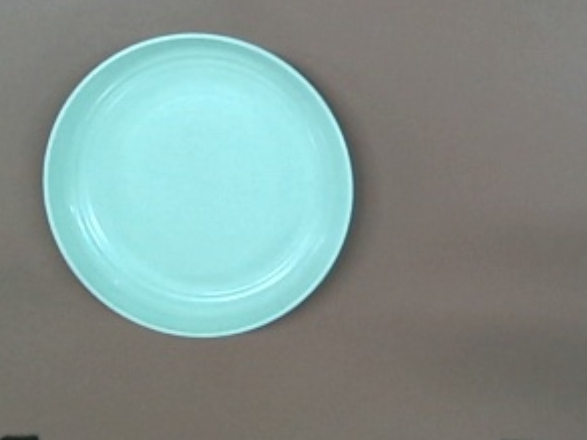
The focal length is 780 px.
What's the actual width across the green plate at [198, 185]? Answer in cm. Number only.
20.1
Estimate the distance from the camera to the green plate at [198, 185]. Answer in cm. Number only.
51.9
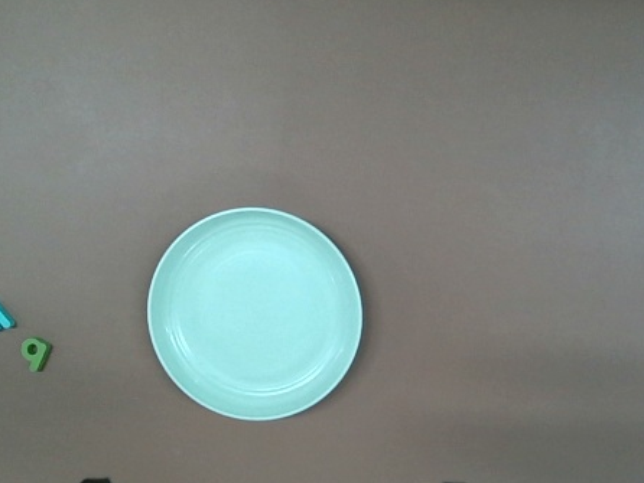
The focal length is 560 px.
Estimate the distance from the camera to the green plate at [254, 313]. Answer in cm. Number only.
53.4
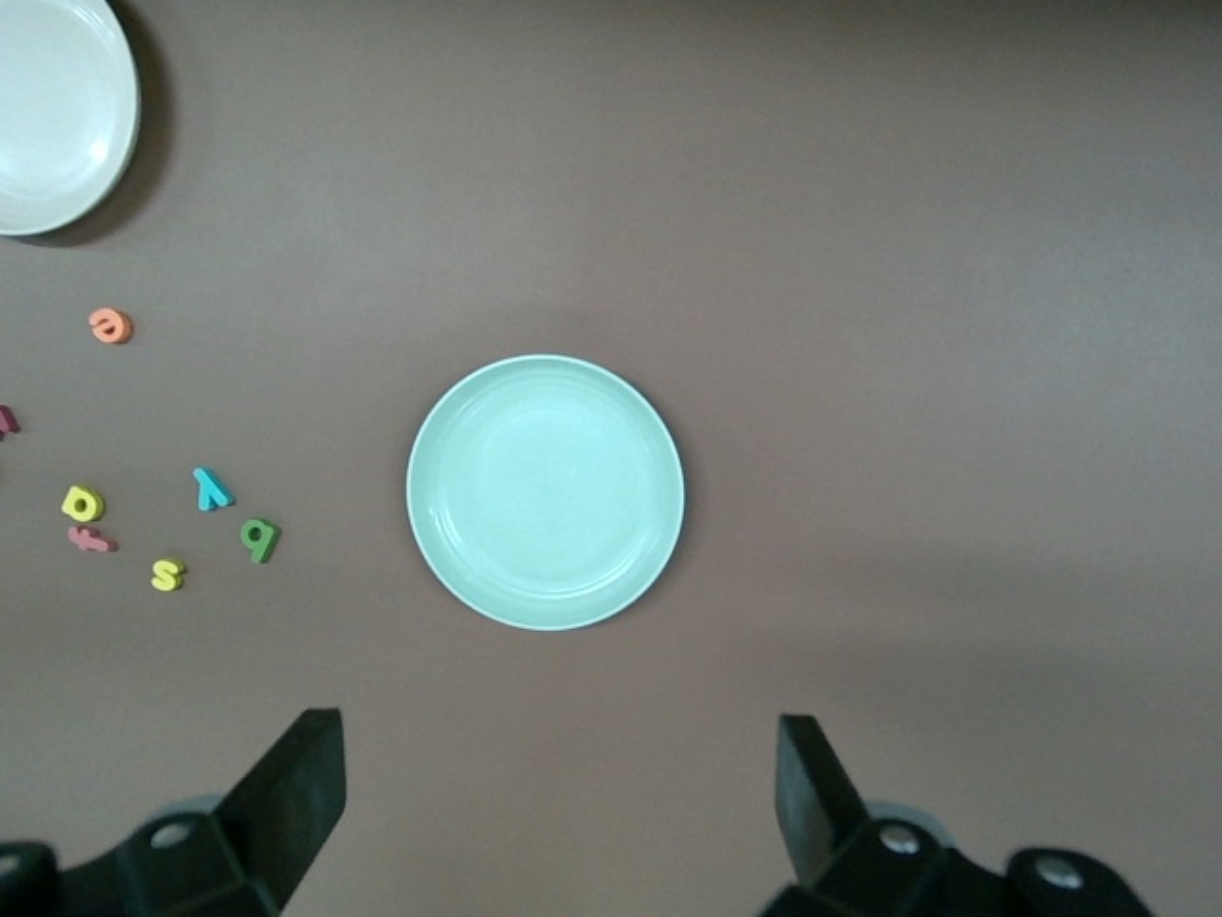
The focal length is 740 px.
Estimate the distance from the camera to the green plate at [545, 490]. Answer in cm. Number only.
54.6
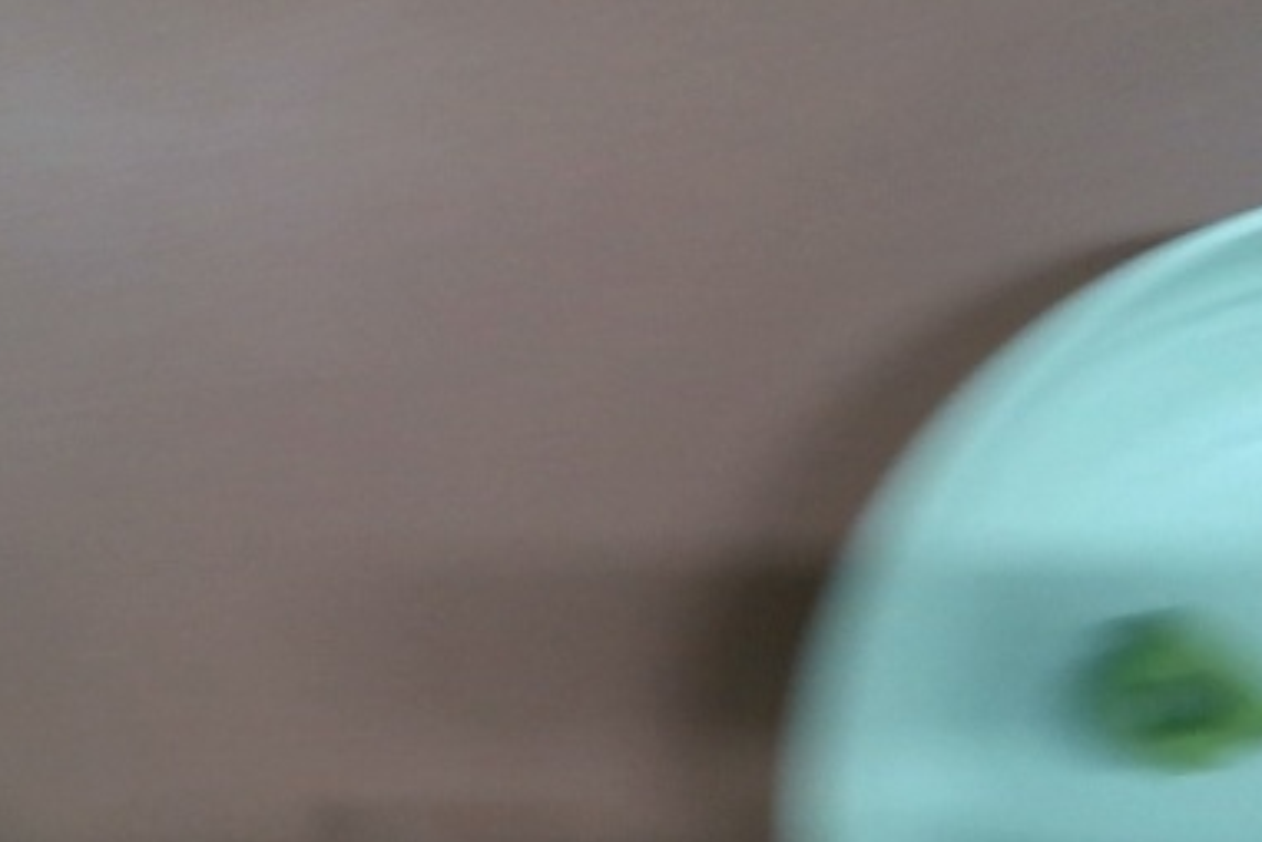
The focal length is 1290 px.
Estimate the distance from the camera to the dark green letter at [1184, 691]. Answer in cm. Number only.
22.0
